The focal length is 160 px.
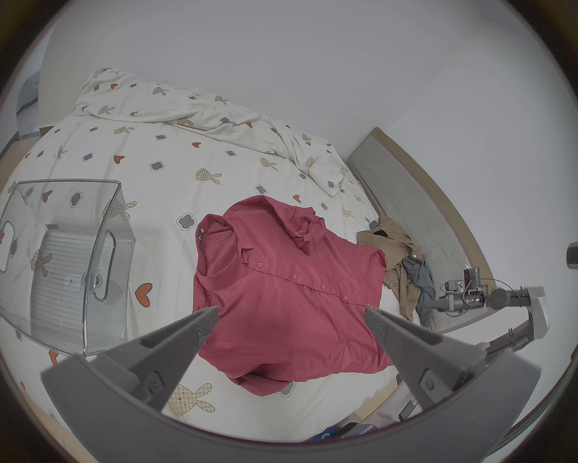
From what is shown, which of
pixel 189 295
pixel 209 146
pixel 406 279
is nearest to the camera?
pixel 189 295

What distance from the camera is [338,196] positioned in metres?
0.785

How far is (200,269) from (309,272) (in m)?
0.269

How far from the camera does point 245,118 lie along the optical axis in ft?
2.069

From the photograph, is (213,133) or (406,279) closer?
(213,133)

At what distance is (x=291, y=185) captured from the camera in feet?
2.051

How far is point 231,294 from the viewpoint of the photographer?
282 millimetres

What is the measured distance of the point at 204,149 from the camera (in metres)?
0.493

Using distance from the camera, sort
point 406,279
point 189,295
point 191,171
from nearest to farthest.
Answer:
point 189,295 < point 191,171 < point 406,279

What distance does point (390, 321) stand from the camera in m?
0.068

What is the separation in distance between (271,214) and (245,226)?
0.311ft

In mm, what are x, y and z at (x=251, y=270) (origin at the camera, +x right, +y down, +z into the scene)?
(-84, 85, 342)

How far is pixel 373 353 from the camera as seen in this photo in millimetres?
327

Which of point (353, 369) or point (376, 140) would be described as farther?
point (376, 140)

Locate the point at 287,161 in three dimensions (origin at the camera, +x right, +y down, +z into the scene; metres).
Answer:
(-0.009, -0.349, 0.732)

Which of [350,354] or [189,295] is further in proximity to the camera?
[350,354]

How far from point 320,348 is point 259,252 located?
0.262 meters

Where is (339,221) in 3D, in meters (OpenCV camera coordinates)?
(0.217, -0.046, 0.651)

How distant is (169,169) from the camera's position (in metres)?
0.372

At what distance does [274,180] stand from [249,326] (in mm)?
502

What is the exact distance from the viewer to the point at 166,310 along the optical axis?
21.5 cm

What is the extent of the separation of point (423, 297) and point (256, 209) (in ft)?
2.857

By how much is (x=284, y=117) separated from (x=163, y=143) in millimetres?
794
